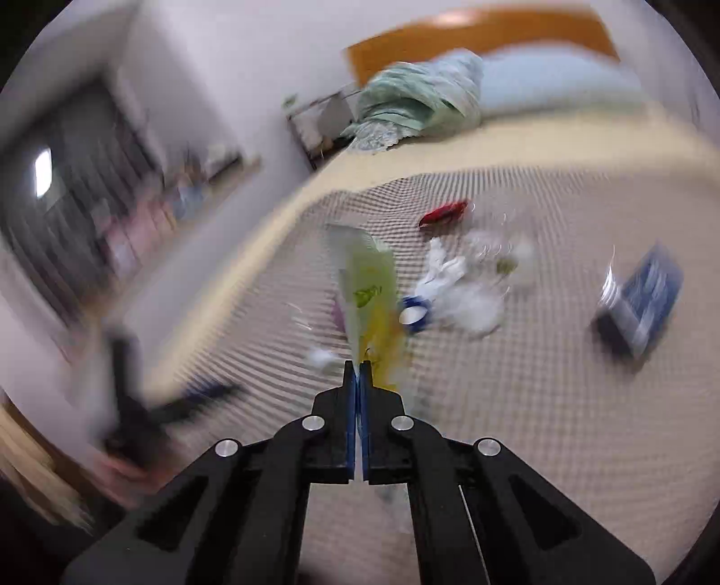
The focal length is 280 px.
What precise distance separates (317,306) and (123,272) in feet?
3.95

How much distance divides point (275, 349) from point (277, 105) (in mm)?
1871

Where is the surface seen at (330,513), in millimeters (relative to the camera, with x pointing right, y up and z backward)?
(-30, -224, -224)

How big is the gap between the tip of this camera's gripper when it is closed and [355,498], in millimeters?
191

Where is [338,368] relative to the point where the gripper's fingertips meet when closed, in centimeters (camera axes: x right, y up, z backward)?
(-2.8, -5.4, -22.2)

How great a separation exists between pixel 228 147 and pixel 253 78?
23.17 inches

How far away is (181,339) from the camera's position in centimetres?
63.3

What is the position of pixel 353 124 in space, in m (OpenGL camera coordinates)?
(-0.025, 0.786, -1.080)

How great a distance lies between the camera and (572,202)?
373 millimetres

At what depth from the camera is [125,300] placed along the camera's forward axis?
2.984ft

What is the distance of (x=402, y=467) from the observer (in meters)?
0.07

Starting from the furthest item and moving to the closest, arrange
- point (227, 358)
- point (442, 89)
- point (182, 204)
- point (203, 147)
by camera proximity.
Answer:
point (203, 147)
point (182, 204)
point (442, 89)
point (227, 358)

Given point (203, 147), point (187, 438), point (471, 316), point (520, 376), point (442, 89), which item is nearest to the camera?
point (520, 376)

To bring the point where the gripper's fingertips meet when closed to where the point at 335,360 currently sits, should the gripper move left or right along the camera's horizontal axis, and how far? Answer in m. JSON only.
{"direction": "left", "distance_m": 0.032}

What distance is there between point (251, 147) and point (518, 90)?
1471 millimetres

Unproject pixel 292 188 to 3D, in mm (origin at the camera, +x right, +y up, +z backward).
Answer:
(-450, 745, -1745)

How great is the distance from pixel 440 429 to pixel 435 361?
8.2 centimetres

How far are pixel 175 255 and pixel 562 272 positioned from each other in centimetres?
142.7

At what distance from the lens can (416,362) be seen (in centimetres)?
31.1

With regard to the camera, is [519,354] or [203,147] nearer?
[519,354]

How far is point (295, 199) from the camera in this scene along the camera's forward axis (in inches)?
38.38

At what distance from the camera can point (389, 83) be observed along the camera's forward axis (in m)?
0.77

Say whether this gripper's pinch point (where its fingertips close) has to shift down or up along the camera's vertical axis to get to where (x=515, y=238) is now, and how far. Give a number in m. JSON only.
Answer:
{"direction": "up", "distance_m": 0.131}

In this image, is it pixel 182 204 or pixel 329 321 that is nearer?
pixel 329 321

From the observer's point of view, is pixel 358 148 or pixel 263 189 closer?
pixel 358 148

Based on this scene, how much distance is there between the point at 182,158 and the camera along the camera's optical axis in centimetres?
133.8

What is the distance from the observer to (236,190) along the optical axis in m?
1.38
